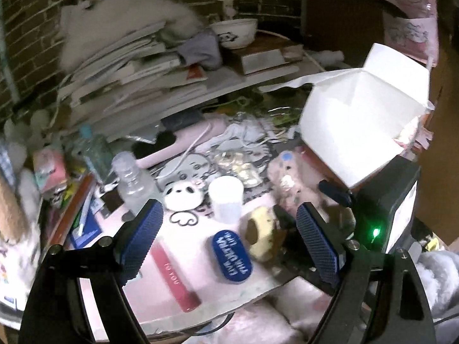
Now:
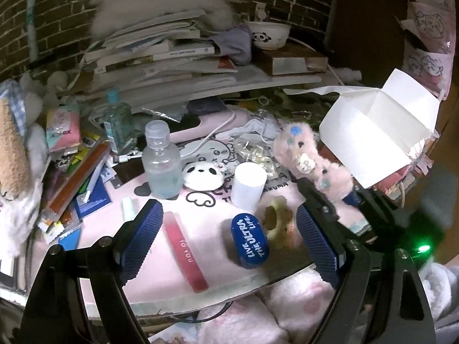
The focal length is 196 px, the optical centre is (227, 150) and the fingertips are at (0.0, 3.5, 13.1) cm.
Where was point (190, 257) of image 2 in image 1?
[175, 279]
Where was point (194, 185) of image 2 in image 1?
[174, 207]
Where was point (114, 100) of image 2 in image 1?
[88, 134]
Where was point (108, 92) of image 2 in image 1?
[82, 127]
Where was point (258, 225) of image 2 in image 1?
[239, 241]
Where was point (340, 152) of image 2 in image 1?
[321, 150]
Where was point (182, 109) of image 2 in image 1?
[156, 130]
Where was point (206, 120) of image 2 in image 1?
[182, 135]
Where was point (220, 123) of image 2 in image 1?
[197, 136]
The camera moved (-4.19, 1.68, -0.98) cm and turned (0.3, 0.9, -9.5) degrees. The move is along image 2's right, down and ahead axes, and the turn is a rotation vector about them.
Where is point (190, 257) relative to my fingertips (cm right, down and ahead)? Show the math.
In image 1: (175, 279)
Lens distortion: too large to triangulate
Estimated depth ≈ 18.0 cm
Right of the camera ≈ -3.9 cm
Down from the camera ≈ 11.1 cm
Offset = (right, down, depth) − fingertips = (-3.9, 11.1, 18.0) − (0.0, 3.5, 13.1) = (-3.9, 7.6, 4.9) cm
Between the fingers? no
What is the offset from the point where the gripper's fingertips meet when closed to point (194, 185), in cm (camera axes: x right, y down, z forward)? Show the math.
In image 1: (174, 207)
Lens distortion: too large to triangulate
Estimated depth ≈ 25.5 cm
Right of the camera = (x − centre x) × depth ÷ focal length = (194 − 227) × 25.5 ÷ 196 = -4.3 cm
Down from the camera = (y − centre y) × depth ÷ focal length = (185 − 150) × 25.5 ÷ 196 = 4.6 cm
Offset = (right, down, depth) − fingertips = (-4.3, 4.6, 25.5) − (0.0, 3.5, 13.1) = (-4.3, 1.1, 12.4) cm
Between the fingers? no
